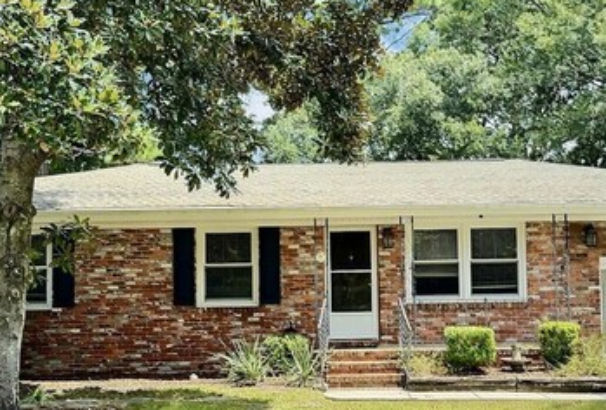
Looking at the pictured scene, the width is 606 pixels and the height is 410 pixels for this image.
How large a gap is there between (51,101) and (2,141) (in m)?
2.99

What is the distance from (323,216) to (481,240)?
2895 millimetres

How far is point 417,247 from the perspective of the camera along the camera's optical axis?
50.5 ft

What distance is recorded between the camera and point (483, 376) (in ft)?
42.9

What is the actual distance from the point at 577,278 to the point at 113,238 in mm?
8026

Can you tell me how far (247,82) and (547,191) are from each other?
228 inches

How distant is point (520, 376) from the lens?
12968mm

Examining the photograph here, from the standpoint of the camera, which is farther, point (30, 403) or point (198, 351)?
point (198, 351)

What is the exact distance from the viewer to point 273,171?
18457mm

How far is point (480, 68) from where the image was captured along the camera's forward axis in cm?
2641

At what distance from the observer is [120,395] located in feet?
41.2

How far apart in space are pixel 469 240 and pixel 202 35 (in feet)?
24.9

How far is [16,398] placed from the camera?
1019 cm

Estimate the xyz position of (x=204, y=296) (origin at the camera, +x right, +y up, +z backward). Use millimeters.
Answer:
(-1706, -1574, -15125)

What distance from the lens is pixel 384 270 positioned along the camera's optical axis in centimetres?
1515

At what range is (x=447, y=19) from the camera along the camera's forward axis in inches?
1179

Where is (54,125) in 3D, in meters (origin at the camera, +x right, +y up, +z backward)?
(-2.22, 0.71, -7.87)

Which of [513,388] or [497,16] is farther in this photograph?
[497,16]

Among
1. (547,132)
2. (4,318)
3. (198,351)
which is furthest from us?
(547,132)

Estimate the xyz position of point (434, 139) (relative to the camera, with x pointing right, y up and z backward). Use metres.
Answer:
(3.99, 1.97, -26.13)

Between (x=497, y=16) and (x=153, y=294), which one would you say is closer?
(x=153, y=294)

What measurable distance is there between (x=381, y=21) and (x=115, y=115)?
19.0 feet

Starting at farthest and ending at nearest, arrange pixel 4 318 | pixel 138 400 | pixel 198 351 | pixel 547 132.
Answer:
pixel 547 132
pixel 198 351
pixel 138 400
pixel 4 318
